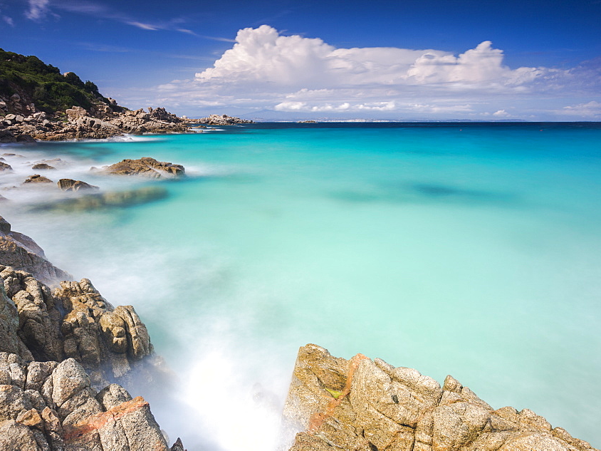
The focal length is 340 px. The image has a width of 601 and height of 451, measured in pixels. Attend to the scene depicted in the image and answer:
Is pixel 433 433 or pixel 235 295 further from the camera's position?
pixel 235 295

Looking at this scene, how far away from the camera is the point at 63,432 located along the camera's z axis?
11.8 ft

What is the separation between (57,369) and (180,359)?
3.55 metres

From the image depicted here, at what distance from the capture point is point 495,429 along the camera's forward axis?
4.16 metres

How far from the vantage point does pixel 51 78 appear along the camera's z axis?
74856mm

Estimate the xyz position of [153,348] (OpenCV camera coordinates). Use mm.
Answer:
(-3139, 2606, 7118)

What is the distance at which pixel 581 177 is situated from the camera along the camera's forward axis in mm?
28550

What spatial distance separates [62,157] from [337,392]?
38359mm

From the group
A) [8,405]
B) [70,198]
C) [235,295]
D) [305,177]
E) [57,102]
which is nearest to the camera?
[8,405]

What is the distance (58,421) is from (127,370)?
2.74 metres

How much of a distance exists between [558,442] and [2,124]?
61.3 meters

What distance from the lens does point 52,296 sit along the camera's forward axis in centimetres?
621

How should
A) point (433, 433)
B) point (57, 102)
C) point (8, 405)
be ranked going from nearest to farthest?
1. point (8, 405)
2. point (433, 433)
3. point (57, 102)

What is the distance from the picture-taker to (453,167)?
3392 cm

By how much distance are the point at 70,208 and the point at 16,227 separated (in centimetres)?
307

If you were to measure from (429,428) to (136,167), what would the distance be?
2556 centimetres

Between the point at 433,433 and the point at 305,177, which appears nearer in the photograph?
the point at 433,433

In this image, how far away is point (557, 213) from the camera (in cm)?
1892

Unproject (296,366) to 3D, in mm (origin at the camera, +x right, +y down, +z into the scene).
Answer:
(-75, 2426, 5833)

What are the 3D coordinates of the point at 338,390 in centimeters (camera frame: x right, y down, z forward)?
(58, 255, 528)

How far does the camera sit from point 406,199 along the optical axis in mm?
21605

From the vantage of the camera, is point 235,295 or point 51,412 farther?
point 235,295

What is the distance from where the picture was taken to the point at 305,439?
454cm
